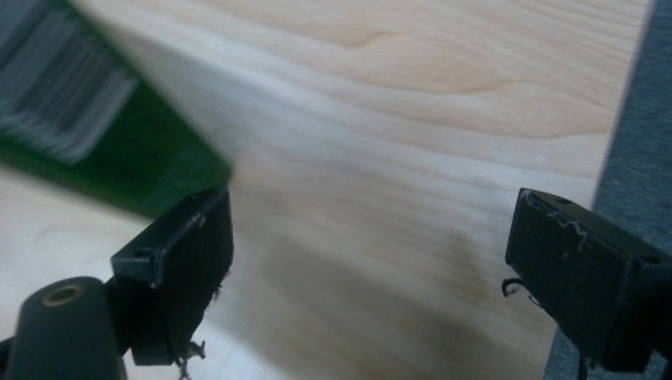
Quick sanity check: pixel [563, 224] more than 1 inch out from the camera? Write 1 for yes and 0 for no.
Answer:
1
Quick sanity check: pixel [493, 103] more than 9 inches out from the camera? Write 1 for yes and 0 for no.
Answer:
0
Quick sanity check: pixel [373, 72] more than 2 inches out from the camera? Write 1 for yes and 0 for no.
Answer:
1
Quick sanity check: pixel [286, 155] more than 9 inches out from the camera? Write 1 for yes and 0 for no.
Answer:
0
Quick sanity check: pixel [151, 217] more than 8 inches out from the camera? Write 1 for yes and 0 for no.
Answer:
0
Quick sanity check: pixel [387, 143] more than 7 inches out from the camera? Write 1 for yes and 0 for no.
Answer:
0
